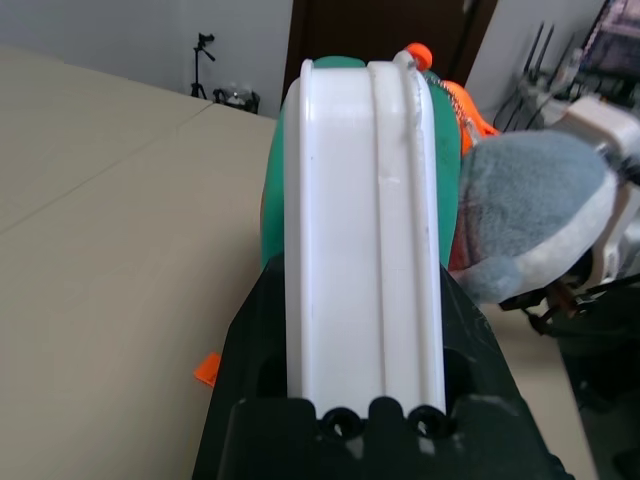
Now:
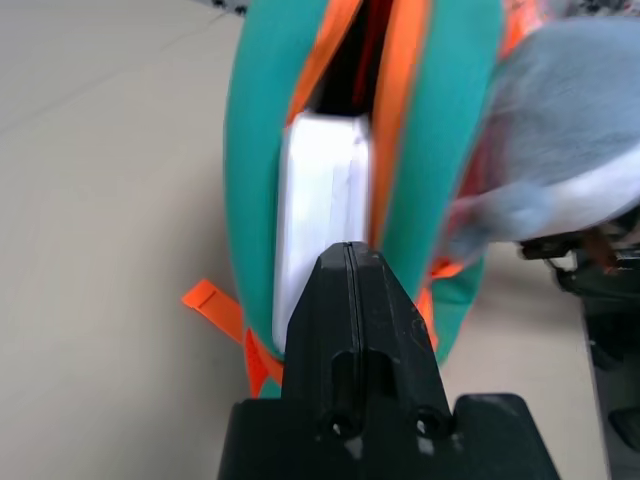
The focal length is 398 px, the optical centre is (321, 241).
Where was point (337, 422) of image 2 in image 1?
on the gripper
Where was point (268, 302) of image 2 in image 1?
hidden
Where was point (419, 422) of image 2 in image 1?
on the gripper
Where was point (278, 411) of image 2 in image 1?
on the gripper
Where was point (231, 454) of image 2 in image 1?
on the gripper
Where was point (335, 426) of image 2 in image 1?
on the gripper
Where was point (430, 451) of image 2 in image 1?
on the gripper
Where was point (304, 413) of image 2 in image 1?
on the gripper
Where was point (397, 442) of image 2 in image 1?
on the gripper
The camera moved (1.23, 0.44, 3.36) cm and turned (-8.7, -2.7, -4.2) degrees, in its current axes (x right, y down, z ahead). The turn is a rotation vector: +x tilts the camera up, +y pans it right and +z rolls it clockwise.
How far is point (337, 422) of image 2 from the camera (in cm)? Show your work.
In image 1: it moves with the camera, so can't triangulate
Depth by eye ≈ 6.4 cm
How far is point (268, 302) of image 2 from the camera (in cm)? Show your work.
In image 1: hidden, so can't triangulate
Depth by eye ≈ 14.5 cm
